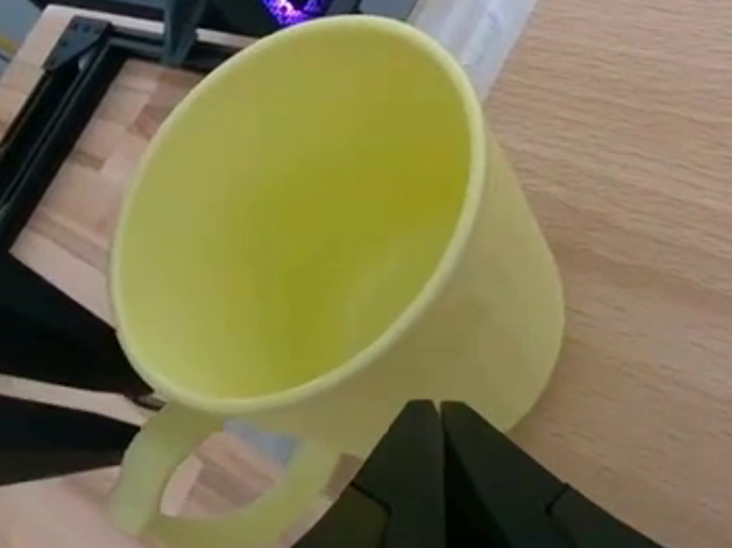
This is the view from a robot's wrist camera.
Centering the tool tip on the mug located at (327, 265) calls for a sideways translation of 27 millimetres left.
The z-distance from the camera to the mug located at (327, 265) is 195 millimetres.
